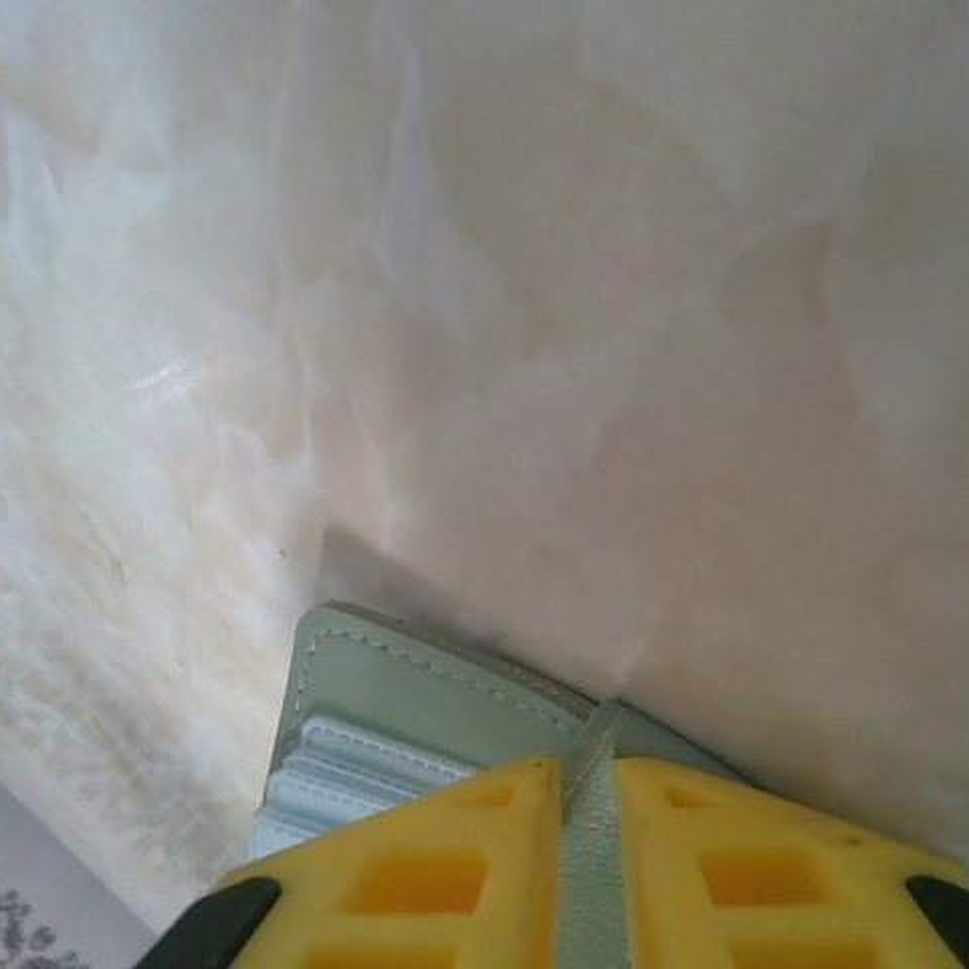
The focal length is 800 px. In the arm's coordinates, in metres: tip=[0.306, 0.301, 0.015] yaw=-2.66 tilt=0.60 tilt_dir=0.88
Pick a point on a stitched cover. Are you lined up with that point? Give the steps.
Stitched cover: at (398, 677)
Spot straight below the gripper: (595, 793)
Offset right in the image ≈ -0.029 m
Offset up in the image ≈ 0.004 m
Image right, in the arm's axes = (cos(yaw), sin(yaw)) = (cos(-2.66), sin(-2.66)) = (-0.886, -0.463)
Image up, in the arm's axes = (-sin(yaw), cos(yaw)) = (0.463, -0.886)
Move = offset right · image right + offset up · image up = -0.029 · (-0.886, -0.463) + 0.004 · (0.463, -0.886) = (0.028, 0.010) m
Goal = tip + move = (0.306, 0.301) + (0.028, 0.010) = (0.334, 0.311) m
Distance to move = √(0.028² + 0.010²) = 0.030 m
Lined up (within 0.02 m)? 0.030 ≥ 0.02, so no
